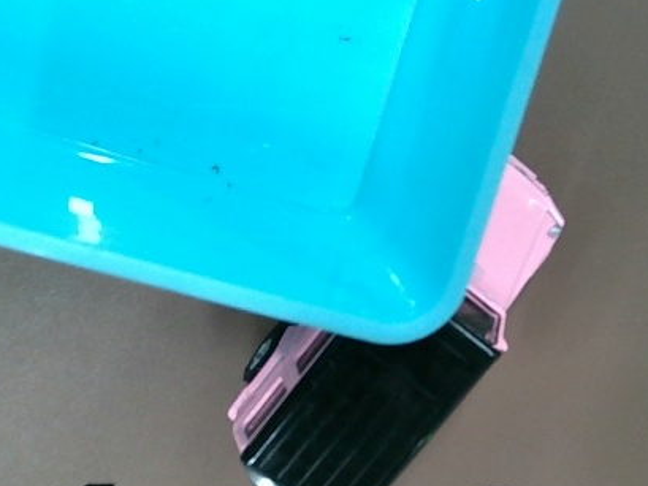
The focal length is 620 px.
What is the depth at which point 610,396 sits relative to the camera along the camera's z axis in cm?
22.7

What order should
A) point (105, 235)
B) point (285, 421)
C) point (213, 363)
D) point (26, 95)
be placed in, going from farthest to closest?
point (213, 363), point (26, 95), point (285, 421), point (105, 235)

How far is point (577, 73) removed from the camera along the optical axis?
0.204m

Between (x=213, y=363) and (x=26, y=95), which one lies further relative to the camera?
(x=213, y=363)

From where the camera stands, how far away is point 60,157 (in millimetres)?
188

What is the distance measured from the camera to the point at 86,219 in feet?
0.459

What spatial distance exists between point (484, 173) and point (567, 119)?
98 mm

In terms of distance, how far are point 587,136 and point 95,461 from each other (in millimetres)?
207

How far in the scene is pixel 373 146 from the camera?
0.658ft

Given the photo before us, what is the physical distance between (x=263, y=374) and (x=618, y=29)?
0.526ft

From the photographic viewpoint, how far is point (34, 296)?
20.7 centimetres

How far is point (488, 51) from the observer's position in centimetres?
14.4

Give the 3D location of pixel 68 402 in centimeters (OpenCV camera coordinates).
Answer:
(-9.0, 5.6, 21.5)

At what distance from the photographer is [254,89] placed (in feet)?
0.643

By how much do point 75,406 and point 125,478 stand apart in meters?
0.033

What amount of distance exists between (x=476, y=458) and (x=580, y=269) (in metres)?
0.081

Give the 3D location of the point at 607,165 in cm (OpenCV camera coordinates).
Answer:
(9.8, -2.7, 21.0)

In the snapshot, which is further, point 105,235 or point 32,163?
point 32,163

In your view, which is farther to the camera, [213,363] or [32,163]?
[213,363]

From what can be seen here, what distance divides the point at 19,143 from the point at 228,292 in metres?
0.106

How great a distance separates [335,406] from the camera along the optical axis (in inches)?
6.48

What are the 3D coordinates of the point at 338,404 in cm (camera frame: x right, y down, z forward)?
(0.4, 4.4, 16.5)

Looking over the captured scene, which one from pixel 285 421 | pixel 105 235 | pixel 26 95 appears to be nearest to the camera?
pixel 105 235
